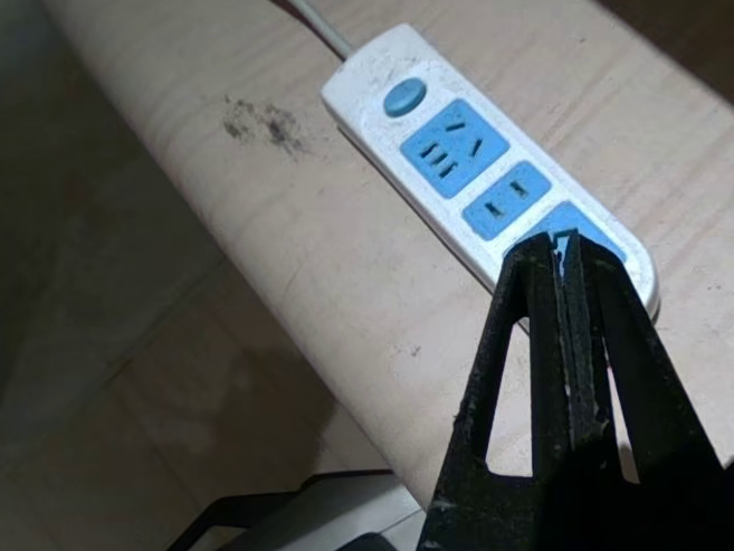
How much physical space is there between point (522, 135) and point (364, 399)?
0.422ft

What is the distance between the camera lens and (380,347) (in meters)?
0.308

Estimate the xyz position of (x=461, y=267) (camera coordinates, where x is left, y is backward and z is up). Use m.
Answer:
(-0.041, -0.307, 0.003)

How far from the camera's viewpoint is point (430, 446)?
28.5cm

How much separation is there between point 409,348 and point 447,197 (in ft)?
0.215

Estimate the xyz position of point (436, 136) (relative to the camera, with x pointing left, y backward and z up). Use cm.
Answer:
(-2.9, -30.3, 5.9)

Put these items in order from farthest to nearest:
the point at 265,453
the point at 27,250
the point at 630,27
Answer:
the point at 27,250, the point at 265,453, the point at 630,27

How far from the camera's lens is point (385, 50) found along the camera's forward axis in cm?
33.1

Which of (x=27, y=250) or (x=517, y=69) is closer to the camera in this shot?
(x=517, y=69)

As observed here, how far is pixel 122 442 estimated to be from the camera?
1.224m

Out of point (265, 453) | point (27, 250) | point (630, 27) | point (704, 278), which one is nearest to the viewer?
point (704, 278)

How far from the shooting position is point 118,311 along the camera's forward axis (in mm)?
1319

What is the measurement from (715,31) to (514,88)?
97mm

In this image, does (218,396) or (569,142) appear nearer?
(569,142)

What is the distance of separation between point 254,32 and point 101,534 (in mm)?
1014

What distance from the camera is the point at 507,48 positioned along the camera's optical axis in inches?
13.51

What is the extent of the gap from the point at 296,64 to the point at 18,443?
3.686 feet

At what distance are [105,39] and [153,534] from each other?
2.987ft

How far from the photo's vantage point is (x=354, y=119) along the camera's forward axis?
0.321 m

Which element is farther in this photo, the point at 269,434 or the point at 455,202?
the point at 269,434

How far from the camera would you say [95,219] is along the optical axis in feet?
4.603

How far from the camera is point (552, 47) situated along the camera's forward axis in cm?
33.5

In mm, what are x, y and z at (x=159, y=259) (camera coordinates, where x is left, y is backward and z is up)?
(358, -1333, 27)
